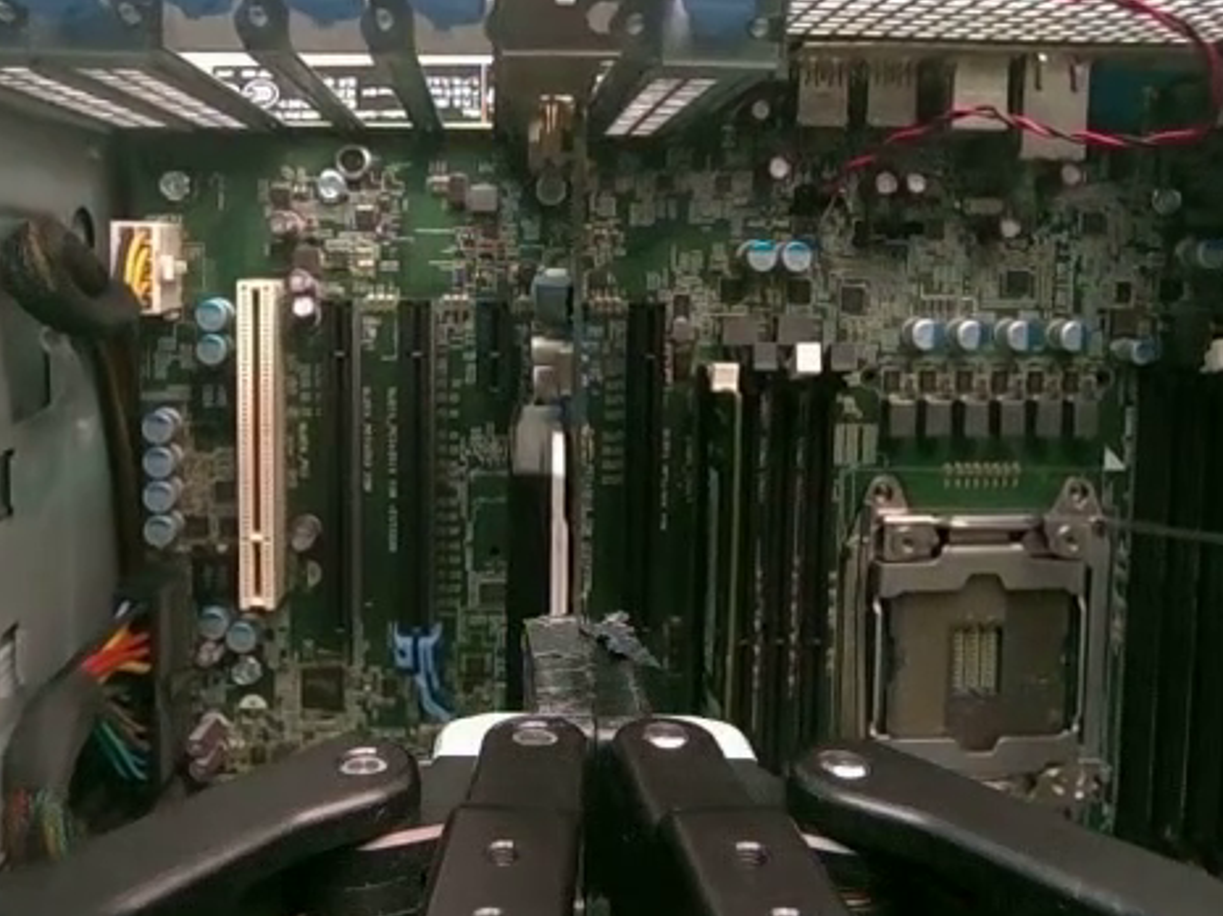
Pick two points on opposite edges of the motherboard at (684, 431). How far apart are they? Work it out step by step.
Physical size: about 27.6 cm
Edge pixels: (143, 406), (1139, 453)
Size in the image = sqrt((1139 - 143)^2 + (453 - 406)^2) = 997 px
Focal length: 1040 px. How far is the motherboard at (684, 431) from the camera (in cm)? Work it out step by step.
Depth = focal length * physical size / size in the image = 1040 * 27.6 / 997 = 28.8 cm
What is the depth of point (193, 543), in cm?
28.0
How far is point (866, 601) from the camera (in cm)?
28.5
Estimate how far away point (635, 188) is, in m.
0.280
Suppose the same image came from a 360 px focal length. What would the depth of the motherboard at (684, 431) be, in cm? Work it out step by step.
Depth = focal length * physical size / size in the image = 360 * 27.6 / 997 = 10.0 cm
